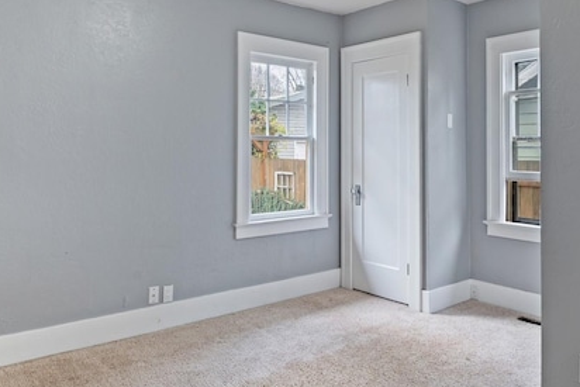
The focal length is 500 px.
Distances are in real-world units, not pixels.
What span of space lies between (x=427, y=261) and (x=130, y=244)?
7.48 ft

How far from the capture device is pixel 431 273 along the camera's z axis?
409cm

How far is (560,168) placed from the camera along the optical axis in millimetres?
2127

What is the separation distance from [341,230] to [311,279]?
0.55 meters

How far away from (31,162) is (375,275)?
2860 mm

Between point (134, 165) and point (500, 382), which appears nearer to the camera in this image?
point (500, 382)

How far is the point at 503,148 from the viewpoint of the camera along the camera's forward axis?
4.15 meters

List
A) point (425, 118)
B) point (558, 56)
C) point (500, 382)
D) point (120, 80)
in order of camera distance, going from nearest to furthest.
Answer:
point (558, 56) < point (500, 382) < point (120, 80) < point (425, 118)

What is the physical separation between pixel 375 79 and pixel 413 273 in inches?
66.2

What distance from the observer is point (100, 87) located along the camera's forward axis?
3317 millimetres

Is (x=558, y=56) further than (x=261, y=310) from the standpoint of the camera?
No

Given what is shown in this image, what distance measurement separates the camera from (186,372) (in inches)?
117

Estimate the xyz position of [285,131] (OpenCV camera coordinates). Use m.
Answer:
(-0.04, -0.55, 4.38)

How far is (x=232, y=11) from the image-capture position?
3.91 metres

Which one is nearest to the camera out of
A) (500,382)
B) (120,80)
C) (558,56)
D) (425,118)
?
(558,56)

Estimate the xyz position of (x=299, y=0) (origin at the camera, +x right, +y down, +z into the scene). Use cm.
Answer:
(8, -164, 417)

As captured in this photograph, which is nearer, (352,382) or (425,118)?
(352,382)

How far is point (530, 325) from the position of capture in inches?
146

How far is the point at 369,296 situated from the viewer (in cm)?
447

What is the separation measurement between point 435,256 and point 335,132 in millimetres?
1426

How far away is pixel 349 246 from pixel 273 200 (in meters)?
0.87

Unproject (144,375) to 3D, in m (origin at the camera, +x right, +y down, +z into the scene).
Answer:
(-0.82, 1.02, 2.94)

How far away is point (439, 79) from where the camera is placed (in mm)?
4055
